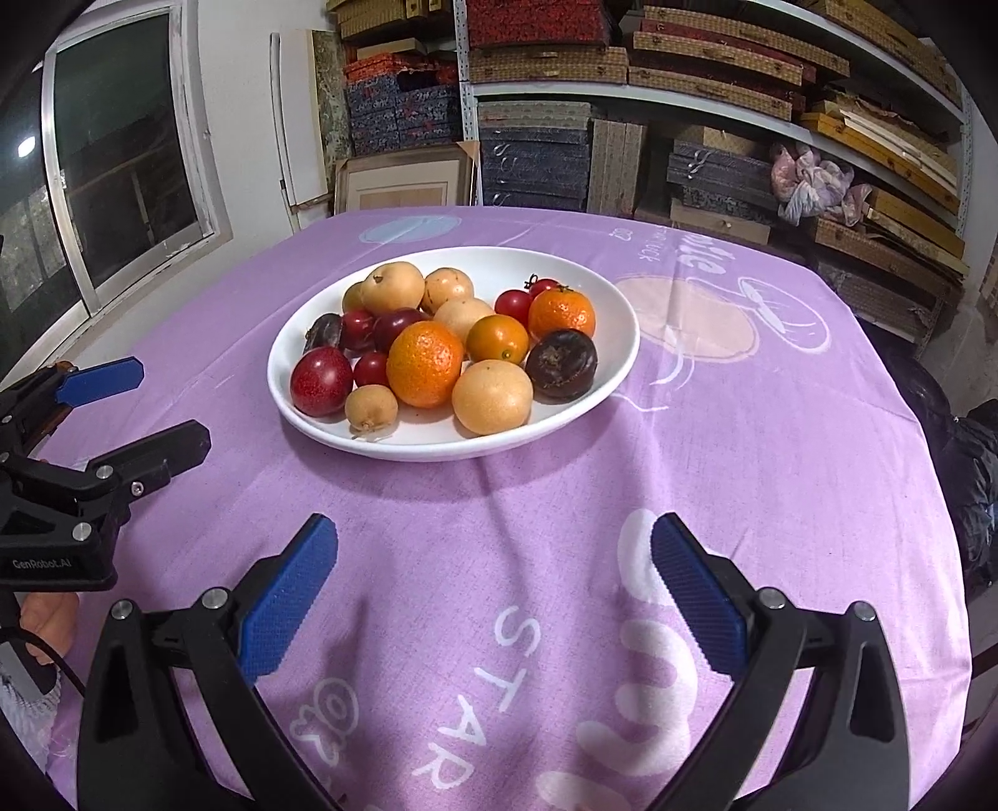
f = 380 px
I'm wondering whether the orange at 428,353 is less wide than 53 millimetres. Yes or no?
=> yes
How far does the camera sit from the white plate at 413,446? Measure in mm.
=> about 165 millimetres
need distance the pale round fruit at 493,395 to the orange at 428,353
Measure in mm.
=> about 42 millimetres
